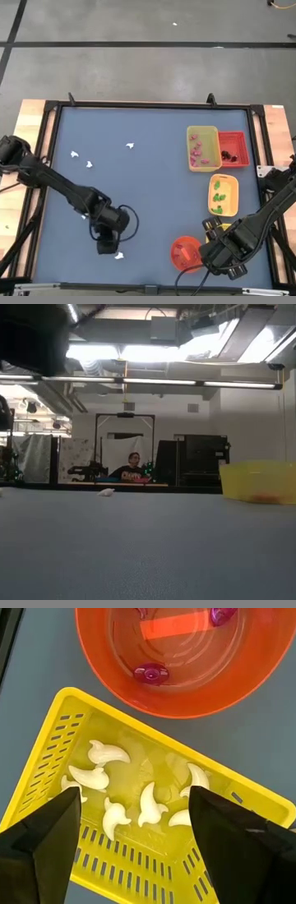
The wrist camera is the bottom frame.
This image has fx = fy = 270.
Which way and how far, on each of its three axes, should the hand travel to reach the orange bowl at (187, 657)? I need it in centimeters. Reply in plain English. The arm brings its fingertips to the orange bowl at (187, 657) by translating the gripper 4.2 centimetres to the right, 5.4 centimetres up and 10.1 centimetres forward.
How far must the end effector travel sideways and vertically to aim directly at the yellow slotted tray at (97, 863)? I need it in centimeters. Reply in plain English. Lining up the fingers on the yellow slotted tray at (97, 863) means moving them 2.1 centimetres to the left and 8.8 centimetres down.
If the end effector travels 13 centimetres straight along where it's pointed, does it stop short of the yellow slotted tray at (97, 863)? no
